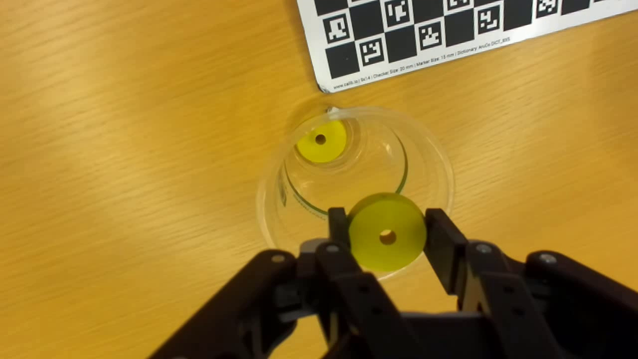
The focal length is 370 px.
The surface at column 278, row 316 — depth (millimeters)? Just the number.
116

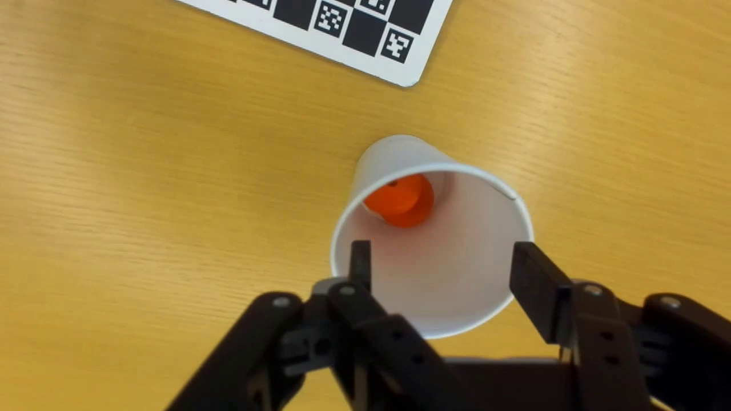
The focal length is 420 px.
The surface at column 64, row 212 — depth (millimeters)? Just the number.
276

